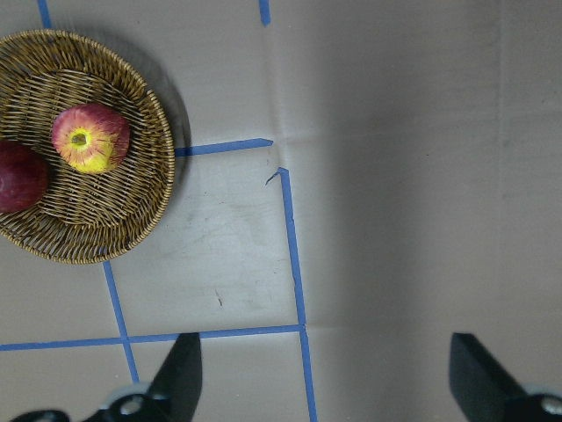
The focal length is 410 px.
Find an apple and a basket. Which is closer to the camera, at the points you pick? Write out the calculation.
Apple: pixel (90, 134), depth ~ 39.8 cm
Basket: pixel (90, 219), depth ~ 49.1 cm
Compare the depths: 39.8 < 49.1
Answer: apple
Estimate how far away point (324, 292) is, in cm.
50.0
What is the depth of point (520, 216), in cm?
45.8
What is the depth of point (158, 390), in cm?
11.3
